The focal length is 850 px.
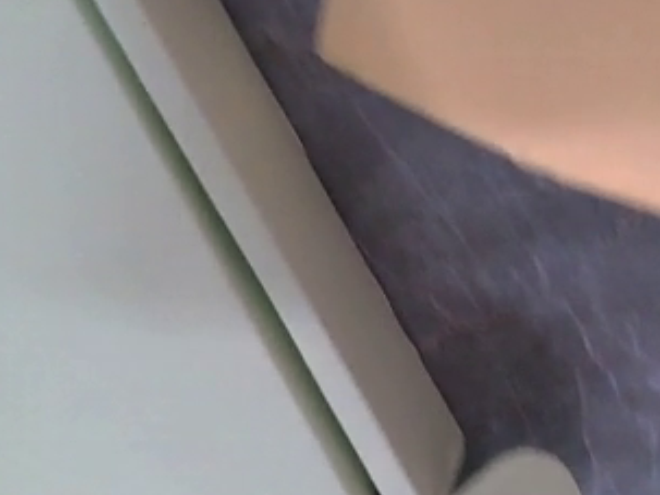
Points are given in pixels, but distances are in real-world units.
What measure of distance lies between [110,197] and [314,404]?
45 mm

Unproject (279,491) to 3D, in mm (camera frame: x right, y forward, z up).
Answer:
(-8, 133, -39)

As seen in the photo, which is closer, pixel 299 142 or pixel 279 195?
pixel 279 195

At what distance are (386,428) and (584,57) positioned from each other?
6.5cm

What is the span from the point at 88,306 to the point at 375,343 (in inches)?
1.90

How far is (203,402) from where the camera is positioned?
0.135m

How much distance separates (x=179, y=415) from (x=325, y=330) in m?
0.028

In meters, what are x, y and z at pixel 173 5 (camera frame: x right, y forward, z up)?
(-0.025, 0.142, 0.038)

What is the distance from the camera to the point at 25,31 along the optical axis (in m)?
0.135

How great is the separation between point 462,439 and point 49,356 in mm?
79

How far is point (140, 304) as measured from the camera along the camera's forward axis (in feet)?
0.448

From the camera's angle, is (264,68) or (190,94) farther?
(264,68)

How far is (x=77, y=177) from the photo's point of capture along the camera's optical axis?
0.136m

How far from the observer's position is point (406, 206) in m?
0.163

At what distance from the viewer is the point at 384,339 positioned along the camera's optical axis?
15.5 centimetres

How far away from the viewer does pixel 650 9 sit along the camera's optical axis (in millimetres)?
123

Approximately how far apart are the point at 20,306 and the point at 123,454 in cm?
3.0

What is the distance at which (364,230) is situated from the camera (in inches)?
6.55

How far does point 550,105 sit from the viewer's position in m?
0.135

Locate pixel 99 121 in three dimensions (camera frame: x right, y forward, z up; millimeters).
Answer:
(-35, 134, 19)

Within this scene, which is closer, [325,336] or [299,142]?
[325,336]
